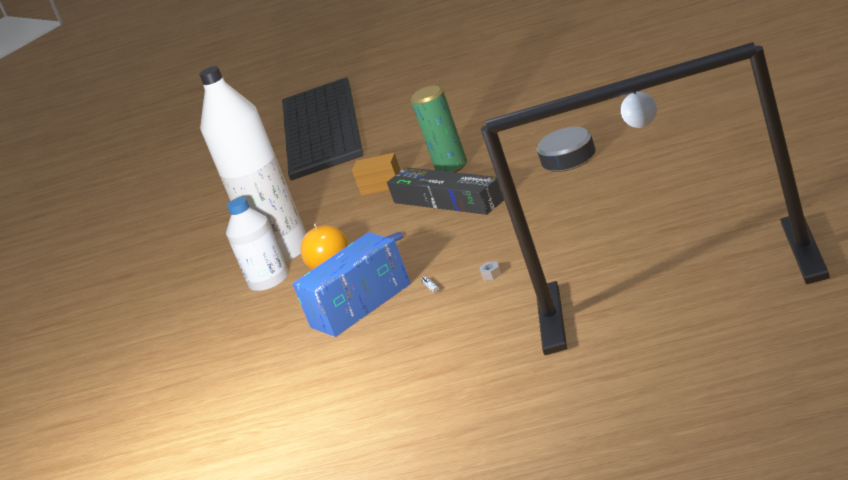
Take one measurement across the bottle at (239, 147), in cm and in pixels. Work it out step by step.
Physical size ~ 31.8 cm
Endpoints: (208, 68), (285, 261)
Size in pixels = sqrt((285 - 208)**2 + (261 - 68)**2) = 208 px
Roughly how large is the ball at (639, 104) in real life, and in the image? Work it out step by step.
Physical size ~ 4.2 cm
Endpoints: (639, 92), (639, 127)
Size in pixels = 127 - 92 = 35 px
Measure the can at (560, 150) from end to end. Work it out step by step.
Physical size ~ 8.3 cm
Endpoints: (539, 157), (592, 141)
Size in pixels = sqrt((592 - 539)**2 + (157 - 141)**2) = 55 px
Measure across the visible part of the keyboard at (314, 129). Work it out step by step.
Physical size ~ 12.9 cm
Endpoints: (285, 140), (355, 116)
Size in pixels = sqrt((355 - 285)**2 + (140 - 116)**2) = 74 px
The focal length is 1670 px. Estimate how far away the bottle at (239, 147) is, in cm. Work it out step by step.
Depth = focal length * physical size / size in pixels = 1670 * 31.8 / 208 = 255.3 cm
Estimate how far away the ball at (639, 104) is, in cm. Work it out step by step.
Depth = focal length * physical size / size in pixels = 1670 * 4.2 / 35 = 200.4 cm
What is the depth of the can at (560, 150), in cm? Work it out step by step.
Depth = focal length * physical size / size in pixels = 1670 * 8.3 / 55 = 252.0 cm
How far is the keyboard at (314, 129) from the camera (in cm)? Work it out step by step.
Depth = focal length * physical size / size in pixels = 1670 * 12.9 / 74 = 291.1 cm
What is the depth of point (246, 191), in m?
2.484
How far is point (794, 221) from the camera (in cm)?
206.5
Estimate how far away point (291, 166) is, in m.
2.820
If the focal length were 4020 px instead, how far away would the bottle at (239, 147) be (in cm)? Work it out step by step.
Depth = focal length * physical size / size in pixels = 4020 * 31.8 / 208 = 614.6 cm
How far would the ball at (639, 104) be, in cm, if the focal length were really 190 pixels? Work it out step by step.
Depth = focal length * physical size / size in pixels = 190 * 4.2 / 35 = 22.8 cm
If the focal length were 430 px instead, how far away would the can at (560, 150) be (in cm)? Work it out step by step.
Depth = focal length * physical size / size in pixels = 430 * 8.3 / 55 = 64.9 cm
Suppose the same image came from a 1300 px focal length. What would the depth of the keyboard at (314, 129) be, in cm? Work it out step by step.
Depth = focal length * physical size / size in pixels = 1300 * 12.9 / 74 = 226.6 cm
